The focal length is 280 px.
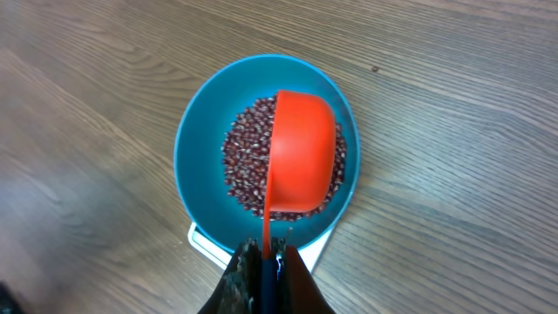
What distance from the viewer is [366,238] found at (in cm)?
29.0

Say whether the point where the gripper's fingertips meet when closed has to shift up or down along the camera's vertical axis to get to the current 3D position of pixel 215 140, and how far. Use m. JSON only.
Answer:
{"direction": "up", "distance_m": 0.050}

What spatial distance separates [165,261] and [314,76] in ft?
1.031

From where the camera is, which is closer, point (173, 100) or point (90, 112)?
point (173, 100)

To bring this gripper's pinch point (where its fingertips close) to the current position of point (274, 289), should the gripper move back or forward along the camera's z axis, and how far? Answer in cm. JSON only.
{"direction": "back", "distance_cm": 1.9}

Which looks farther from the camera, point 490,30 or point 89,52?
point 89,52

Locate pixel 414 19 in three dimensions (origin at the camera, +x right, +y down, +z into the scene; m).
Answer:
(0.144, -0.142, 0.293)

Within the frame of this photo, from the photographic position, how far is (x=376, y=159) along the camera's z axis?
294mm

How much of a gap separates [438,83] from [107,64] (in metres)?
0.479

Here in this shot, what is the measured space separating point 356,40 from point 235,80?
14.8cm

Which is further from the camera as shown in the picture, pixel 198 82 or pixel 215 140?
pixel 198 82

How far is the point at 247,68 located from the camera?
251 mm

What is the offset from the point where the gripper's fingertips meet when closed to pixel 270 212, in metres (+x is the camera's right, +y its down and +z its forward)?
(-0.006, 0.021, 0.186)

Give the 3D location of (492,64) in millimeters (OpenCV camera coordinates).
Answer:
(203, -86, 264)

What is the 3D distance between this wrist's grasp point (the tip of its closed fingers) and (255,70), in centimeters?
19.6

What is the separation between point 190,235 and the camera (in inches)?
13.81

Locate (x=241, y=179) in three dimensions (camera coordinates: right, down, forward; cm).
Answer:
(-3.5, 2.4, 28.9)

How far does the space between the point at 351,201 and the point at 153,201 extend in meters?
0.271

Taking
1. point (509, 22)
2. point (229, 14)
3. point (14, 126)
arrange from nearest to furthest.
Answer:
point (509, 22), point (229, 14), point (14, 126)

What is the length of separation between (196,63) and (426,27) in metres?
0.285

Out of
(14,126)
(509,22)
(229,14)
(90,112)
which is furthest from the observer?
(14,126)

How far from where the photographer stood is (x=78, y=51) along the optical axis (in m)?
0.489

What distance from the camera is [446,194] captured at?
0.268 meters

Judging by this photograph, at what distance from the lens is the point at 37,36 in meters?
0.539

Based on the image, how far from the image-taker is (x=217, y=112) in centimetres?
28.5

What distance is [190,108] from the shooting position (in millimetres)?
261

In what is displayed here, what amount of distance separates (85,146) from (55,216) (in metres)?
0.133
